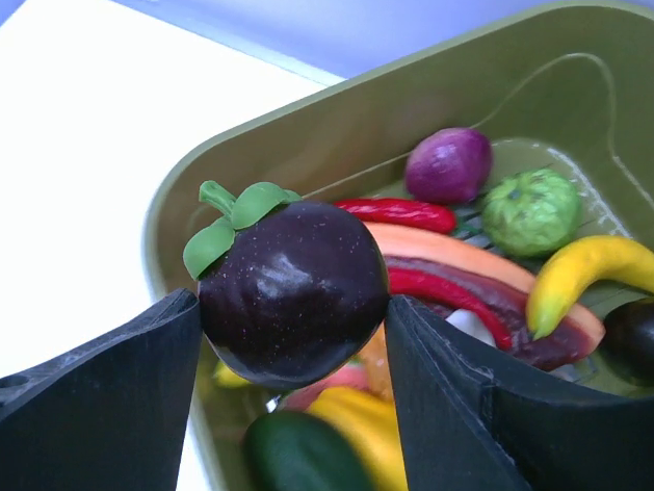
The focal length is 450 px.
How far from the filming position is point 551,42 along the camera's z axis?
345 millimetres

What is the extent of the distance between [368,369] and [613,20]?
0.982 feet

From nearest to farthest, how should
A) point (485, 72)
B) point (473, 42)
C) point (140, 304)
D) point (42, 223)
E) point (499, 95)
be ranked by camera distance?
point (473, 42)
point (485, 72)
point (499, 95)
point (140, 304)
point (42, 223)

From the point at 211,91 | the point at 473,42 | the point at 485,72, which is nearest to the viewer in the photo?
the point at 473,42

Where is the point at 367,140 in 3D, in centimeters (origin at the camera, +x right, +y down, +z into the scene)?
(3.2, -8.5, 36.6)

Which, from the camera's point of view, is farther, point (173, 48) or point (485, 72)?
point (173, 48)

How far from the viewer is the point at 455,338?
0.334ft

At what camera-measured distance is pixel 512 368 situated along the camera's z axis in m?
0.084

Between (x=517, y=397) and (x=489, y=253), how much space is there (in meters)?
0.326

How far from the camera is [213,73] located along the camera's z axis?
0.530 metres

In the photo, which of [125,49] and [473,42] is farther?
[125,49]

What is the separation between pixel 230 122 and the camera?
0.502 meters

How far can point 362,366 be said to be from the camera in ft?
1.070

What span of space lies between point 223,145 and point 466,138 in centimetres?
19.6

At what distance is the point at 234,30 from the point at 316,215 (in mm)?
512

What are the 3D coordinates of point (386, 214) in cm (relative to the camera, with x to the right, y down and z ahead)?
(5.1, -2.7, 39.6)

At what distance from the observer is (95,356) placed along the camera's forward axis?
0.274 feet

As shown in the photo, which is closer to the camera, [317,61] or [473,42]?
[473,42]

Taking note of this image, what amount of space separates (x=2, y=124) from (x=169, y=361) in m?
0.575

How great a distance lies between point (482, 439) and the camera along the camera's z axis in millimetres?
70

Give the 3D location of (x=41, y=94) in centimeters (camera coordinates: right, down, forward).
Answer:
(-35.5, -18.8, 53.3)

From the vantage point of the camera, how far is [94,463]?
6.7 centimetres

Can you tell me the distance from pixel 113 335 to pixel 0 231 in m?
0.483
